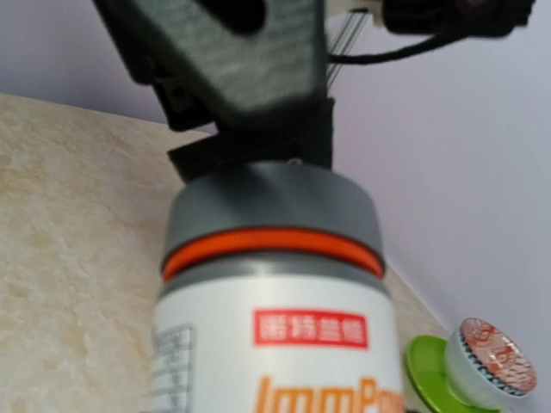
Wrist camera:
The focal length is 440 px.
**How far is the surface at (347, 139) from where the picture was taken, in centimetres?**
87.2 cm

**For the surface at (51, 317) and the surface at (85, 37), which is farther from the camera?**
The surface at (85, 37)

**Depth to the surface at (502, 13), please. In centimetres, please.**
13.5 cm

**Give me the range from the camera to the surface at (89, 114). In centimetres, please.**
65.6 cm

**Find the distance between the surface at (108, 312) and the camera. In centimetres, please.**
37.2 cm

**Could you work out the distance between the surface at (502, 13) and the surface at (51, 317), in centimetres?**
36.8 cm

